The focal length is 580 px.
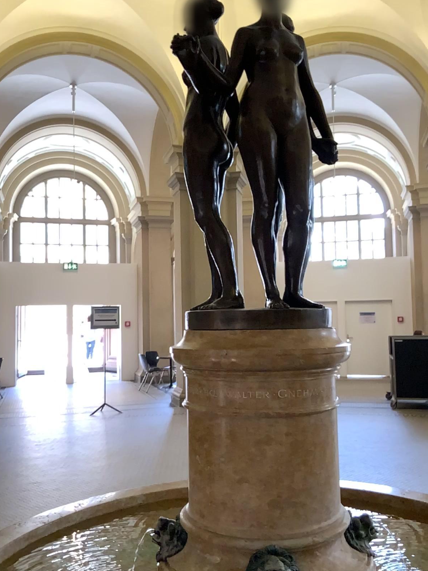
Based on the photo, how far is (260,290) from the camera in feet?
5.37

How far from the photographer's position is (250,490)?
4.95 ft

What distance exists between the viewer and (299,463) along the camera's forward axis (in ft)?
5.01

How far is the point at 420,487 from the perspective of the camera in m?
2.37

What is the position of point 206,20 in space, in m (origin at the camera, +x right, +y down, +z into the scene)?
(-0.02, -0.81, 1.77)

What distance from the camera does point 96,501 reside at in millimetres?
2348

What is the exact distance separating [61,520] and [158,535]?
2.20 ft

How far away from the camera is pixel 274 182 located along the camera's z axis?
158cm

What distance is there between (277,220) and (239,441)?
607 millimetres

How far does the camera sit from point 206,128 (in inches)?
66.6

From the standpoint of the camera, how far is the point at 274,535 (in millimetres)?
1497

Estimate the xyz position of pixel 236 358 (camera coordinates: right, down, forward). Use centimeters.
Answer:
(6, 19, 150)

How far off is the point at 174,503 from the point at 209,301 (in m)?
1.19

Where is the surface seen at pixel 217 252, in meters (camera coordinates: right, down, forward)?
(0.01, -0.10, 1.72)

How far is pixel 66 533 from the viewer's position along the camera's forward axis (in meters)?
2.21

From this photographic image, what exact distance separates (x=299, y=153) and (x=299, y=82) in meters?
0.21

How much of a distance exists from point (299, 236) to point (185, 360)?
1.55 feet

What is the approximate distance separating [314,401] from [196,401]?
1.07 feet
